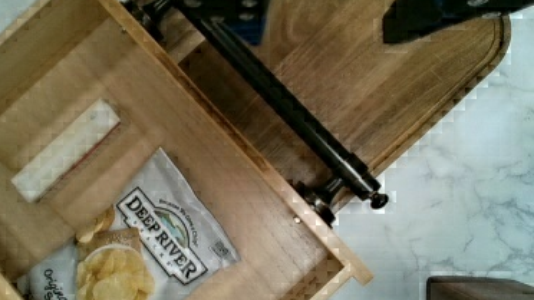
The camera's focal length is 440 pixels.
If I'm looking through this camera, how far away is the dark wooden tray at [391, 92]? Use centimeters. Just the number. 44.4
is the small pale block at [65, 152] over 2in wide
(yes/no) no
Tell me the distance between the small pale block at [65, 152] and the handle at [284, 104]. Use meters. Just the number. 0.209
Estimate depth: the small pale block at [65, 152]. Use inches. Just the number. 16.4
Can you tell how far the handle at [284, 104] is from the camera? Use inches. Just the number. 15.1
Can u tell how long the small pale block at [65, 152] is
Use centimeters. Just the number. 11.8
